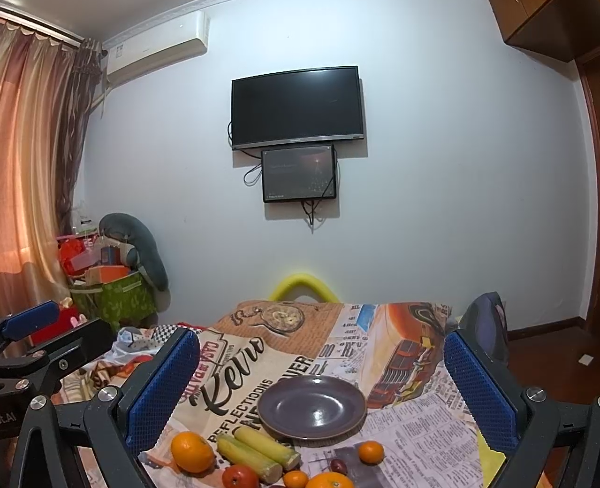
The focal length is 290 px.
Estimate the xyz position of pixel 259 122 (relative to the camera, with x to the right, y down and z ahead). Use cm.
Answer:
(-22.9, -66.5, 149.4)

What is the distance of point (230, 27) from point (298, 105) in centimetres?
83.1

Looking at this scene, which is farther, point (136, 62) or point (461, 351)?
point (136, 62)

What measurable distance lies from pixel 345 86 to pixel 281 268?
1.087 m

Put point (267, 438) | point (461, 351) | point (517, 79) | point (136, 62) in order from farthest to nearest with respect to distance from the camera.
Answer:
1. point (136, 62)
2. point (517, 79)
3. point (267, 438)
4. point (461, 351)

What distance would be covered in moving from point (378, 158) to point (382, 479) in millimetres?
1479

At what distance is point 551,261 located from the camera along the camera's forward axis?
54.72 inches

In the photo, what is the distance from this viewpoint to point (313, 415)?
45.0 centimetres

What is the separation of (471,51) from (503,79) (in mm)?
267

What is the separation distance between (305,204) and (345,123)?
1.632 feet

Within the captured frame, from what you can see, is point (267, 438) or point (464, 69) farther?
point (464, 69)

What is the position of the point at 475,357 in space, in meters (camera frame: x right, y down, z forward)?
(0.062, 0.040, 0.083)

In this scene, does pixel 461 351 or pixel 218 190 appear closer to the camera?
pixel 461 351

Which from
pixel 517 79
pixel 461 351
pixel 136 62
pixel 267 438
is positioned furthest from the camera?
pixel 136 62

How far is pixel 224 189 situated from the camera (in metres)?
1.647

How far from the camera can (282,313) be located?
871 millimetres

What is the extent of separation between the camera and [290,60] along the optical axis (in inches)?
58.63

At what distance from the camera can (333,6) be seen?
138.8 centimetres

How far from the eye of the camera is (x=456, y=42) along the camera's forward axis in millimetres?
1304

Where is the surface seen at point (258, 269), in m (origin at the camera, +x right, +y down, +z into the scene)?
(-0.244, 0.146, 1.677)

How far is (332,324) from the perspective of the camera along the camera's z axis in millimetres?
811

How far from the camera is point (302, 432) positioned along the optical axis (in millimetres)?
399

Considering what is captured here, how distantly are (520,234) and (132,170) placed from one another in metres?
2.575
